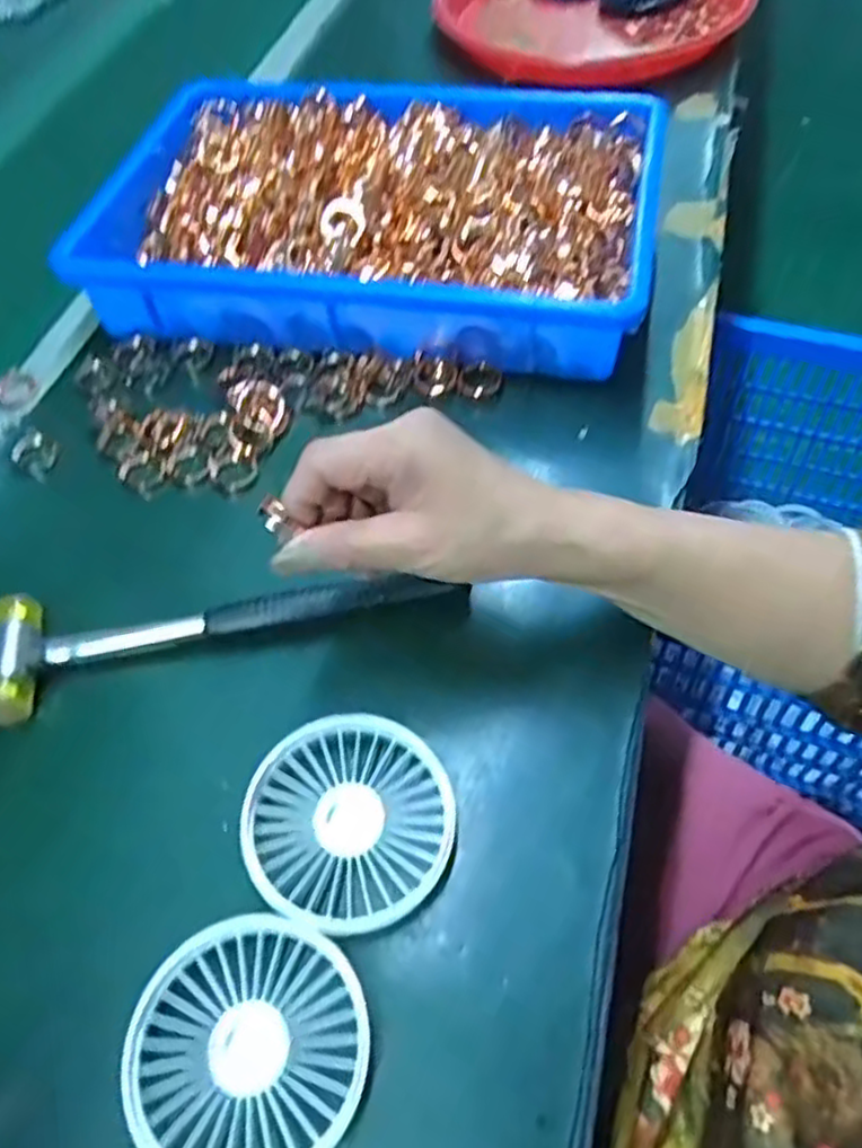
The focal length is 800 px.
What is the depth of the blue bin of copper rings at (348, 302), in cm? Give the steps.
Opposite edges: (57, 240), (651, 295)
Actual span ≈ 41.0 cm
Span in the image = √((651 − 57)² + (295 − 240)²) = 597 px
Distance from the camera = focal length × actual span / span in the image = 800 × 41.0 / 597 = 54.9 cm
